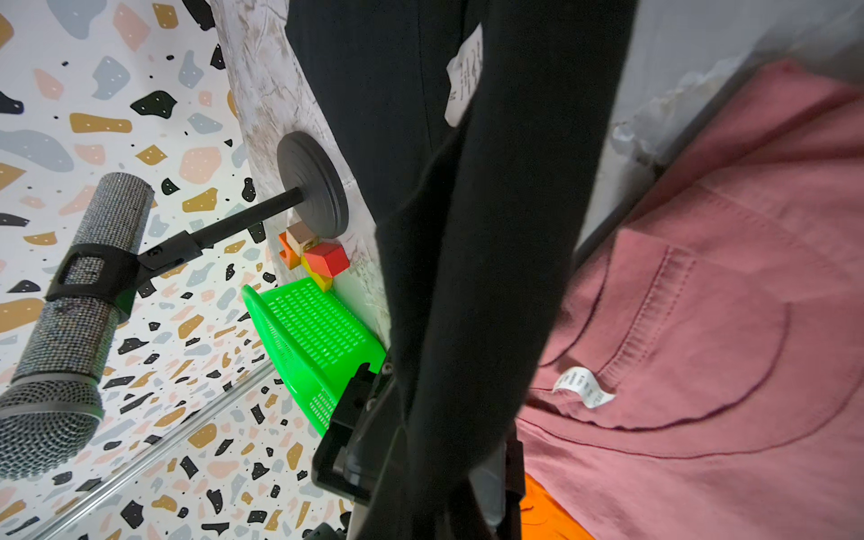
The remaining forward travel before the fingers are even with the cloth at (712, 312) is 3.8 centimetres.
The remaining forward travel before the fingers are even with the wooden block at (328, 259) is 26.4 centimetres.
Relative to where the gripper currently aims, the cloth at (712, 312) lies 11.3 centimetres right and 2.0 centimetres up.
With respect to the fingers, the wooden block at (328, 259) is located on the left.
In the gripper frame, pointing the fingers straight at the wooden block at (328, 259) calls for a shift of 11.8 centimetres left and 6.5 centimetres down.
